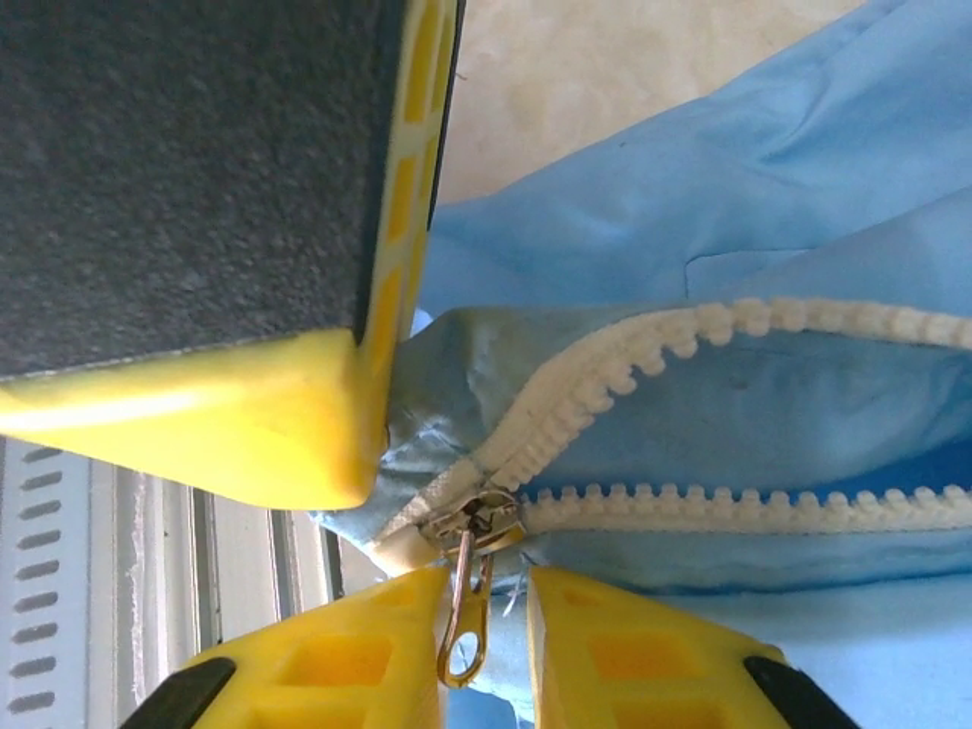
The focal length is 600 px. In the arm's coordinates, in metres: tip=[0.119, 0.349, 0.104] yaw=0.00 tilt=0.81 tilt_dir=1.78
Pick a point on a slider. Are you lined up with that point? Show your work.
Slider: at (474, 524)
Spot straight below the gripper: (491, 596)
Error right in the image ≈ -0.001 m
Error up in the image ≈ 0.011 m
Image right, in the arm's axes = (cos(yaw), sin(yaw)) = (cos(0.00), sin(0.00)) = (1.000, 0.000)
Image up, in the arm's axes = (-sin(yaw), cos(yaw)) = (0.000, 1.000)
Move = error right × image right + error up × image up = -0.001 × (1.000, 0.000) + 0.011 × (0.000, 1.000) = (-0.001, 0.011) m
Target = tip + move = (0.119, 0.349) + (-0.001, 0.011) = (0.118, 0.360) m
Distance to move = √((-0.001)² + 0.011²) = 0.011 m
Lined up (within 0.02 m)? 0.011 < 0.02, so yes
